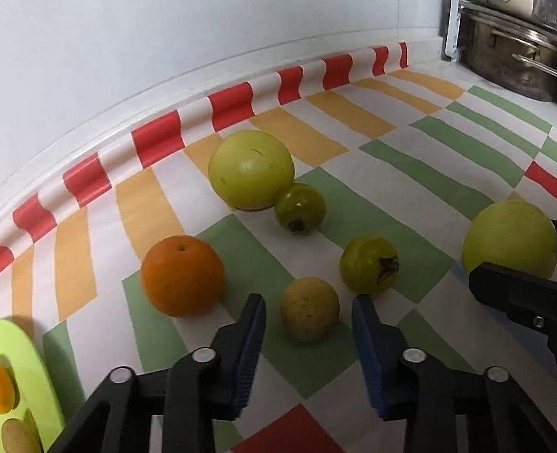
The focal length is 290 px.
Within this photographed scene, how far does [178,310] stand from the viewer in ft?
0.41

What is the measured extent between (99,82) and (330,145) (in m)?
0.21

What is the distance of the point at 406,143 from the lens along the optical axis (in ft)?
0.71

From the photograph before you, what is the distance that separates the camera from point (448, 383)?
5.7 cm

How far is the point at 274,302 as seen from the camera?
139mm

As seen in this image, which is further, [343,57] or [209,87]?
[343,57]

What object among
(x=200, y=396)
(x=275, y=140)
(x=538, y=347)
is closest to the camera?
(x=200, y=396)

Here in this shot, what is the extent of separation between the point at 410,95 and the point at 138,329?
0.34 meters

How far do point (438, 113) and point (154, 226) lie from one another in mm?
285

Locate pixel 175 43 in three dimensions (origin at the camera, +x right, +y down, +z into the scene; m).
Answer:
(-0.096, -0.161, 0.207)

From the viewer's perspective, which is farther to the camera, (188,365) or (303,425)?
(303,425)

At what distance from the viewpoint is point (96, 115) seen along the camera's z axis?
0.20 meters

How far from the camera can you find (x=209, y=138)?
0.26 metres

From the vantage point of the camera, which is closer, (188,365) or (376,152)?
(188,365)

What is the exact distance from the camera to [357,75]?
312 millimetres

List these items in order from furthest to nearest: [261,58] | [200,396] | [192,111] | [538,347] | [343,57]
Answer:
[343,57], [261,58], [192,111], [538,347], [200,396]

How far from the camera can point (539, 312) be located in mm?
63

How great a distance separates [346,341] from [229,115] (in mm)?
223

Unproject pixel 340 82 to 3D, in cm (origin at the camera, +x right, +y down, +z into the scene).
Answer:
(7.1, -17.2, 30.5)

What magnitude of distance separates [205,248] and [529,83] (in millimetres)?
504

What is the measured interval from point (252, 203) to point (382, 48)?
11.84 inches

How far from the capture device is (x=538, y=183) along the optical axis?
0.17 m

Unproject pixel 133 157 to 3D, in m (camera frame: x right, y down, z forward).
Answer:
(-0.129, -0.060, 0.226)
